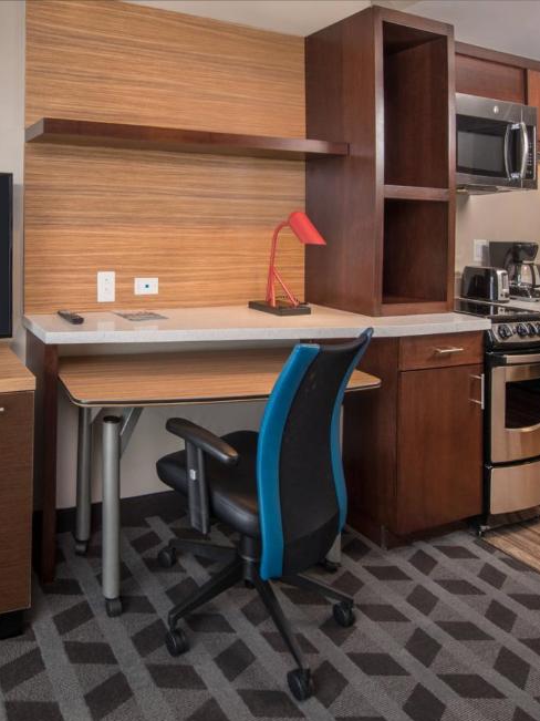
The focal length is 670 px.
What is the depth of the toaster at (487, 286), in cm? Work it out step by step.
Endpoints: (459, 284), (509, 284)
Physical size ~ 25.3 cm
Size in pixels = 509 - 459 = 50 px
Distance from the camera = focal length * physical size / size in pixels = 670 * 25.3 / 50 = 339.0 cm
